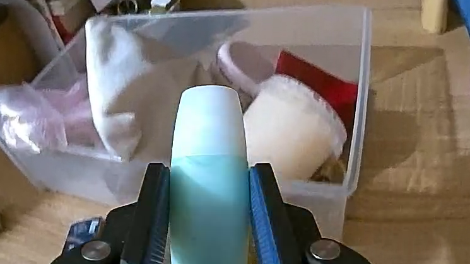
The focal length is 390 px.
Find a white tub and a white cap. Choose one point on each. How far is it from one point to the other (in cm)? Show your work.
White tub: at (293, 128), depth ≈ 20.6 cm
White cap: at (209, 121), depth ≈ 12.5 cm
Offset across the image ≈ 4.7 cm
Depth offset = 20.6 − 12.5 = 8.1 cm
Straight-line distance = √(offset across the image² + depth offset²) = √(4.7² + 8.1²) = 9.4 cm
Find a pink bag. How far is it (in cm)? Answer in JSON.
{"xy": [35, 121], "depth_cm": 22.0}
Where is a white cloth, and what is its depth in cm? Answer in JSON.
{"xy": [117, 91], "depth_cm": 20.0}
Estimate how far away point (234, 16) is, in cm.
30.9
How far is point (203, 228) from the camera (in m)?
0.107
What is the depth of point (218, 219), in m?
0.108
